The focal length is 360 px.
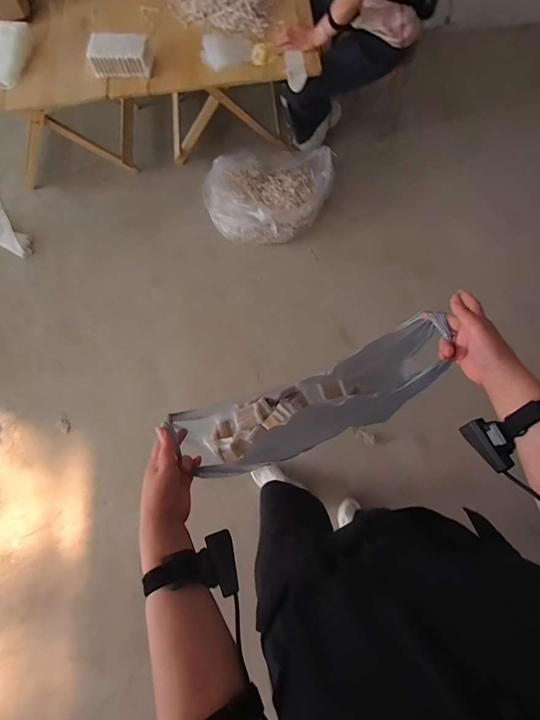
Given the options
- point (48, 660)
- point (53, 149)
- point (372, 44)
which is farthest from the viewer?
point (53, 149)

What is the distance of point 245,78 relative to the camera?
134.6 cm

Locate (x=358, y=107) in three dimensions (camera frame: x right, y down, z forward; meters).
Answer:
(0.411, -1.173, 1.690)

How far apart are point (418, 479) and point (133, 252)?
5.262 ft

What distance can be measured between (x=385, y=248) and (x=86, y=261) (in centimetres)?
138.5

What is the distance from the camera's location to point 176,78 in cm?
133.0

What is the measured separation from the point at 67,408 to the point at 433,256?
1.69 m

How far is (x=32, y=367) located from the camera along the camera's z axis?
1523mm

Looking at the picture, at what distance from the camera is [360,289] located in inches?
65.91

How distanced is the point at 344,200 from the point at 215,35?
0.80m

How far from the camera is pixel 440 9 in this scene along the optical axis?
1321 mm

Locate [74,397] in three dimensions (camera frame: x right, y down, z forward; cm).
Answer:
(-80.3, 15.5, 149.7)

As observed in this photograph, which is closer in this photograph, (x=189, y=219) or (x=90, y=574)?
(x=90, y=574)

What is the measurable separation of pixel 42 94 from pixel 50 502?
150.5 centimetres

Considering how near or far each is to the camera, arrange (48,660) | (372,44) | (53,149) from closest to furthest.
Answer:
(48,660), (372,44), (53,149)

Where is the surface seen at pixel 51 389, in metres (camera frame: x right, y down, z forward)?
(-0.900, 0.120, 1.500)

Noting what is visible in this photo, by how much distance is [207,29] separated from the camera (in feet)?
4.51

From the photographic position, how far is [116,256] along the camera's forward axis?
67.08 inches

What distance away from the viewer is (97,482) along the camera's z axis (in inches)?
56.67

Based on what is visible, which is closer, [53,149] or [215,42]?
[215,42]

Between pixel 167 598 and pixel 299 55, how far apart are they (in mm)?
1662

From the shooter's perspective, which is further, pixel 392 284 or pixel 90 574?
pixel 392 284

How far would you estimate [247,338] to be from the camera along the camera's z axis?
1662 mm
